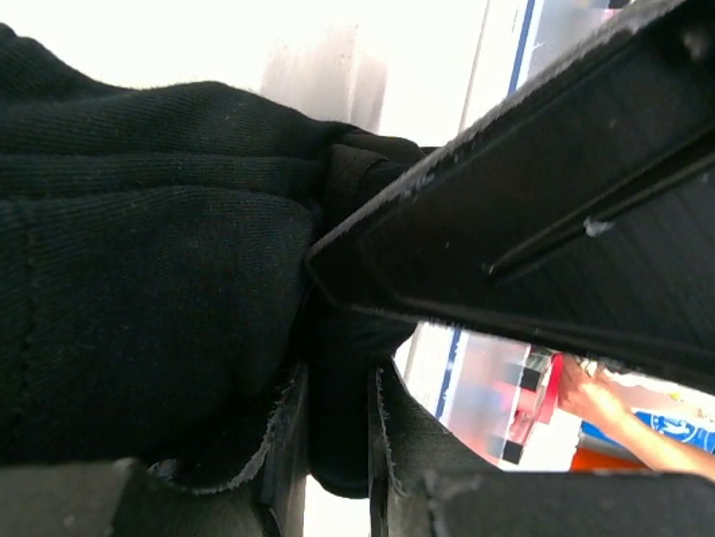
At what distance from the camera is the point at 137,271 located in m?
0.08

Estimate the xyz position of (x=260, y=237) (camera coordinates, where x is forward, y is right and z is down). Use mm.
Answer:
(99, -18, -6)

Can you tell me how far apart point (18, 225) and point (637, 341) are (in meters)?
0.09

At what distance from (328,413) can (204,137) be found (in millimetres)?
69

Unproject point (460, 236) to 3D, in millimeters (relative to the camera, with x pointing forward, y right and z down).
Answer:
(92, 18, -6)

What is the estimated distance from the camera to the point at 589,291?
0.287 feet

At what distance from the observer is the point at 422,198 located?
91 mm

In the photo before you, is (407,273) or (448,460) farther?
(407,273)

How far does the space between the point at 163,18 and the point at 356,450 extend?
0.10m

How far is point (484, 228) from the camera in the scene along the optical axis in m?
0.09

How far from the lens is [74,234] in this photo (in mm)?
69

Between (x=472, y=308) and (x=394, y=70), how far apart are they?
0.344ft

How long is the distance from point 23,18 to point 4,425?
0.05m

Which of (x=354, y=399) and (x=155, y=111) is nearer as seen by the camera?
(x=155, y=111)

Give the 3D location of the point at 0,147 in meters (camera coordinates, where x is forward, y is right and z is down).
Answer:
(0.066, -0.045, -0.015)

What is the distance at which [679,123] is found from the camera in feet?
0.25

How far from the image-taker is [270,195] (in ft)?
0.33

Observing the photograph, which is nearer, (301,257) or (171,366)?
(171,366)

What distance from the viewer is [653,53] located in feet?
0.24

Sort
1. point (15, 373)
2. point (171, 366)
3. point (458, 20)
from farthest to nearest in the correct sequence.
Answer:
point (458, 20) → point (171, 366) → point (15, 373)

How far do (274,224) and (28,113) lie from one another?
0.04 m

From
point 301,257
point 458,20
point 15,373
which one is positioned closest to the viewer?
point 15,373

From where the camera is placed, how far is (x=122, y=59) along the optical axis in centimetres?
8.2
